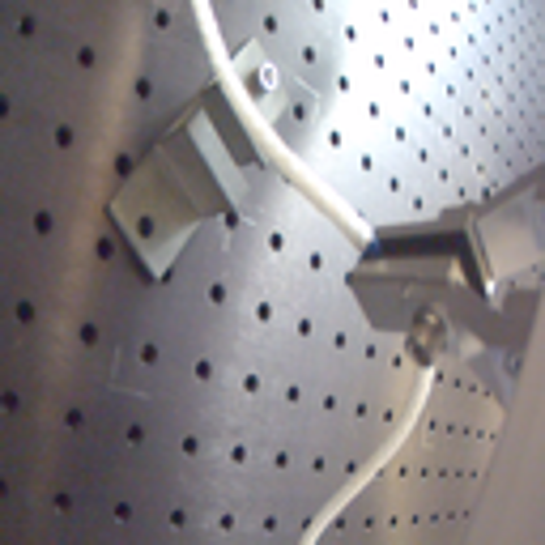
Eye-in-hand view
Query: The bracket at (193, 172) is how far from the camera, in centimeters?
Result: about 16.0 cm
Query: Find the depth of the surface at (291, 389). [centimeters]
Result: about 21.8 cm
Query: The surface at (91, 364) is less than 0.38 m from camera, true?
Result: yes
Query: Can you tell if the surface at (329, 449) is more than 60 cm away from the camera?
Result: no
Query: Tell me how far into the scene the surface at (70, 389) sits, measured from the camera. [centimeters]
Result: about 14.9 cm
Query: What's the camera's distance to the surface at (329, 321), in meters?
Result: about 0.224 m
